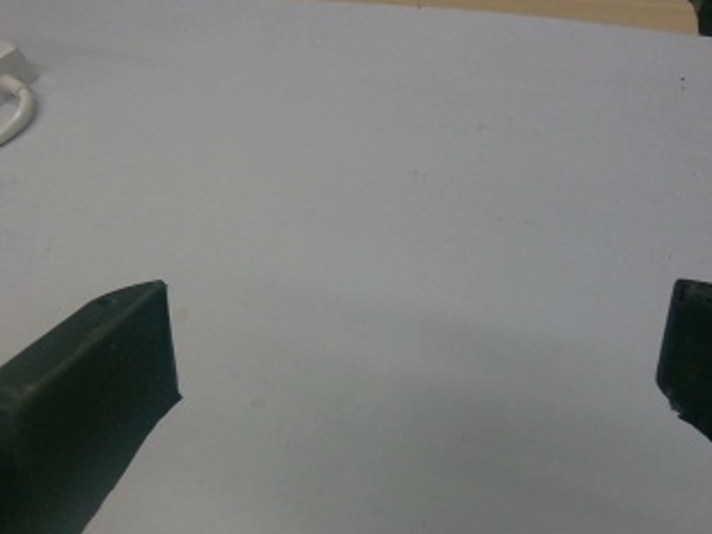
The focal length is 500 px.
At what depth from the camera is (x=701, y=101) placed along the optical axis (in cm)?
28.6

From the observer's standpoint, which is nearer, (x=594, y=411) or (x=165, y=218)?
(x=594, y=411)

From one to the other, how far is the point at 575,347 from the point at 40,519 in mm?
192

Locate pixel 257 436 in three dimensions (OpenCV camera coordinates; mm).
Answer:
(-37, 65, 191)

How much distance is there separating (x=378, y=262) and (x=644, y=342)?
11.8 cm

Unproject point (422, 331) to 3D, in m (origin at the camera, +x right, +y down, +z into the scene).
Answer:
(0.029, 0.027, 0.212)

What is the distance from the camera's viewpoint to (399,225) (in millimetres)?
247

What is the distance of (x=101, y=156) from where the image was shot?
0.295m

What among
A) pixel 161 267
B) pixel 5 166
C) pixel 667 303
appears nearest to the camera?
pixel 667 303

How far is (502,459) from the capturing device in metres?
0.179

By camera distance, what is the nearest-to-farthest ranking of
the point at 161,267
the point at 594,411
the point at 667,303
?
the point at 594,411 < the point at 667,303 < the point at 161,267

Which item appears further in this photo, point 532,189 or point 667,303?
point 532,189

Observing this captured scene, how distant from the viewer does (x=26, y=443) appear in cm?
5.8

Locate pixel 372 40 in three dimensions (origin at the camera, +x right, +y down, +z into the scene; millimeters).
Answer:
(12, -160, 349)

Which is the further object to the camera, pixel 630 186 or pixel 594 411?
pixel 630 186

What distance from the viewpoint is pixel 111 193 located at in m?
0.276

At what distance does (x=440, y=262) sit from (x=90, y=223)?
0.183 m

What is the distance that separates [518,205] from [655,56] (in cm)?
16.7

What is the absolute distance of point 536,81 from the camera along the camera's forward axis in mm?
308

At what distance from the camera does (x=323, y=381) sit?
202 millimetres

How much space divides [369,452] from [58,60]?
360 mm

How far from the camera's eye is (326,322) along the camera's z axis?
21.8 centimetres

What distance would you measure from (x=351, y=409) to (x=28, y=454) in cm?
14.5
